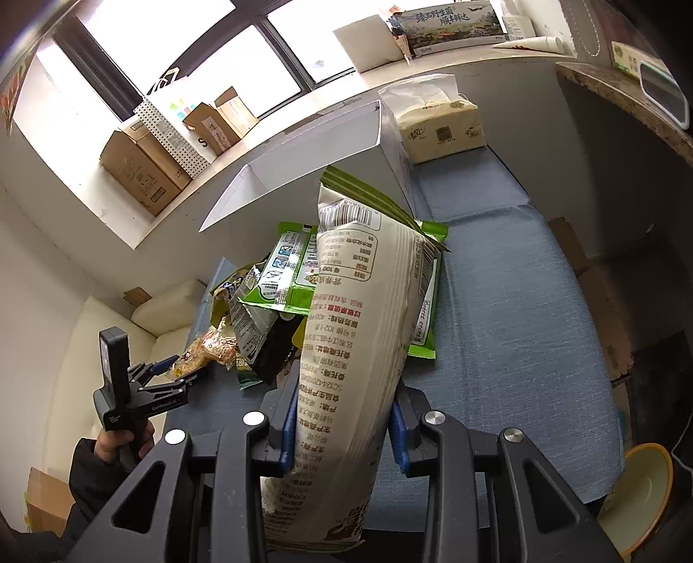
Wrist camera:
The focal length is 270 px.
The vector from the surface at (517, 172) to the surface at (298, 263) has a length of twenty-two inches.
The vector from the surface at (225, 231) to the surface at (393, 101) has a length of thirteen inches.
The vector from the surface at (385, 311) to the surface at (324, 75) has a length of forty-four inches.
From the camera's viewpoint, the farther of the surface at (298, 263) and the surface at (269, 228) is the surface at (269, 228).
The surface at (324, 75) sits thirty inches from the camera.
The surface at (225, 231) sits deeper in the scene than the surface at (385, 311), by ten inches.
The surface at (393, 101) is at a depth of thirteen inches.
